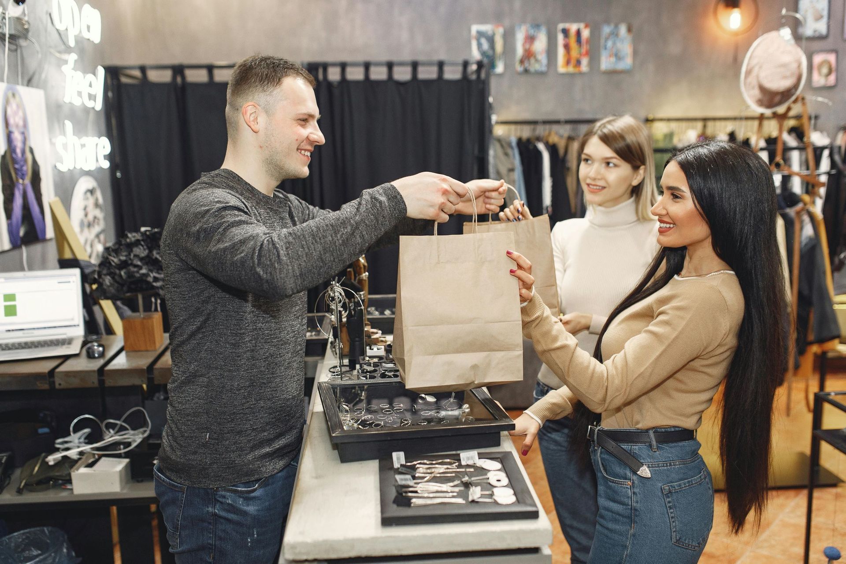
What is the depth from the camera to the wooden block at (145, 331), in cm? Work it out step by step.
Edge pixels: (123, 331), (163, 331)
Physical size parallel to the image plane ≈ 15.5 cm
Apparent size = 163 - 123 = 40 px
Focal length ≈ 620 px
Distance from the camera = focal length × physical size / apparent size = 620 × 15.5 / 40 = 240.2 cm
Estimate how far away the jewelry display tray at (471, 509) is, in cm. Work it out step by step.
Edge pixels: (379, 493), (528, 486)
Physical size parallel to the image plane ≈ 26.6 cm
Apparent size = √((528 - 379)² + (493 - 486)²) = 149 px
Distance from the camera = focal length × physical size / apparent size = 620 × 26.6 / 149 = 110.7 cm
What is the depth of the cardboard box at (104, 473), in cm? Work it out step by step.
Edge pixels: (70, 473), (130, 473)
Physical size parallel to the image plane ≈ 20.4 cm
Apparent size = 130 - 70 = 60 px
Distance from the camera = focal length × physical size / apparent size = 620 × 20.4 / 60 = 210.8 cm
